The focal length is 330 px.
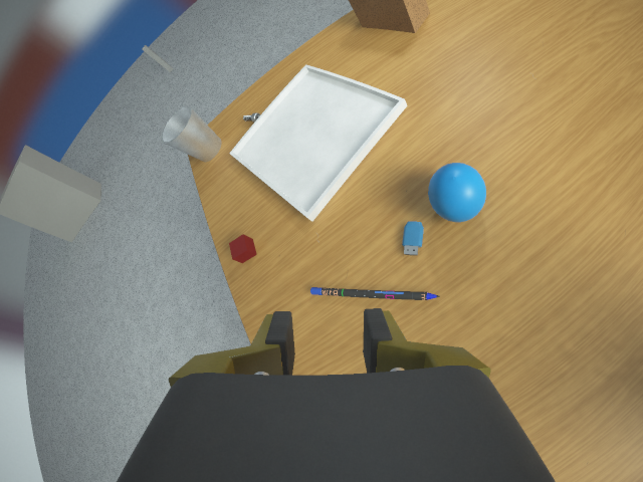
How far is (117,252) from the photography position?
205.2cm

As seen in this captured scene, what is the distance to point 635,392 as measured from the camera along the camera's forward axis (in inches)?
6.85

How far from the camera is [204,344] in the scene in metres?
1.412

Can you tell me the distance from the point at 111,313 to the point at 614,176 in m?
2.470

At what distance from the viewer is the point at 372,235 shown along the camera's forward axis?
34.7 cm

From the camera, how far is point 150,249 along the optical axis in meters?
1.841

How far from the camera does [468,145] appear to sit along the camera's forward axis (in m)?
0.326

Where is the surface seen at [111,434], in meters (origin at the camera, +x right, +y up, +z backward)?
(-1.395, -1.281, -1.576)

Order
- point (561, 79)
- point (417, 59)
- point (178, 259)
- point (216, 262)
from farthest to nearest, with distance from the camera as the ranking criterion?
1. point (178, 259)
2. point (216, 262)
3. point (417, 59)
4. point (561, 79)

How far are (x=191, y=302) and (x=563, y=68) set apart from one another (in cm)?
165.4

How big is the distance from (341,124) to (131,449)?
2119mm

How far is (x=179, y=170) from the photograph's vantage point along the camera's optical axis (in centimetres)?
194.8

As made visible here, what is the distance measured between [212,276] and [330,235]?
4.182 feet

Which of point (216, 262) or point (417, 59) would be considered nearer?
point (417, 59)

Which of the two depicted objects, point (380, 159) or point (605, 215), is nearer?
point (605, 215)

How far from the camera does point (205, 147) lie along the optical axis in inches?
19.41

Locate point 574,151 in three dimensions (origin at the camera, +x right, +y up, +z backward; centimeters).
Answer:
(27.0, 9.6, -26.6)
